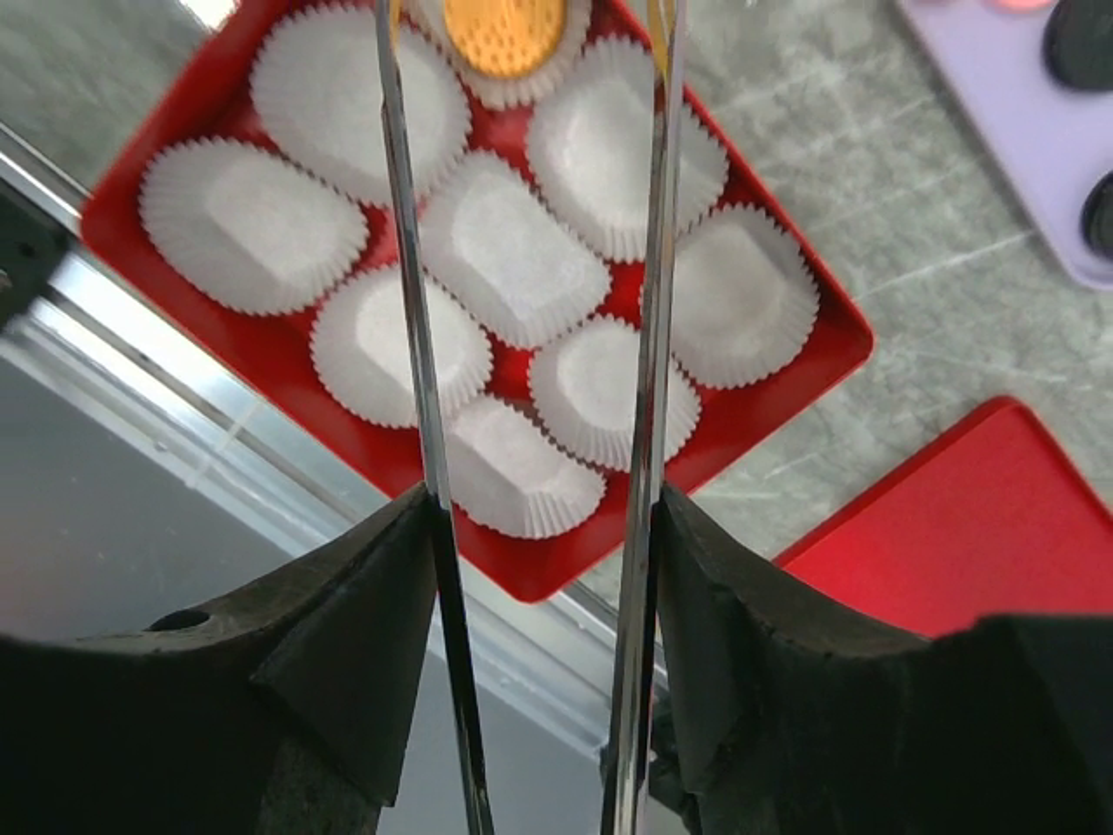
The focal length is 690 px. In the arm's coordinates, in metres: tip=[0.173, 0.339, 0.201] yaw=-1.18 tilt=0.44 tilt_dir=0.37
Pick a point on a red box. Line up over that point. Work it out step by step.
Red box: at (206, 103)
Spot straight below the gripper: (558, 294)
Error right in the image: about -0.133 m
Error up in the image: about 0.080 m
Image right, in the arm's axes = (cos(yaw), sin(yaw)) = (cos(-1.18), sin(-1.18)) = (0.381, -0.925)
Image up, in the arm's axes = (-sin(yaw), cos(yaw)) = (0.925, 0.381)
Move = error right * image right + error up * image up = -0.133 * (0.381, -0.925) + 0.080 * (0.925, 0.381) = (0.023, 0.154) m
Target = tip + move = (0.173, 0.339) + (0.023, 0.154) = (0.196, 0.493) m
Distance to move = sqrt(0.023^2 + 0.154^2) = 0.156 m
Lined up already (within 0.02 m)? 0.156 >= 0.02, so no
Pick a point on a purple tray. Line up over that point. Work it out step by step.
Purple tray: at (1049, 131)
Spot straight below the gripper: (558, 294)
Error right in the image: about 0.213 m
Error up in the image: about 0.067 m
Image right, in the arm's axes = (cos(yaw), sin(yaw)) = (cos(-1.18), sin(-1.18)) = (0.381, -0.925)
Image up, in the arm's axes = (-sin(yaw), cos(yaw)) = (0.925, 0.381)
Move = error right * image right + error up * image up = 0.213 * (0.381, -0.925) + 0.067 * (0.925, 0.381) = (0.143, -0.171) m
Target = tip + move = (0.173, 0.339) + (0.143, -0.171) = (0.316, 0.168) m
Distance to move = sqrt(0.143^2 + (-0.171)^2) = 0.223 m
Lined up already (within 0.02 m)? 0.223 >= 0.02, so no
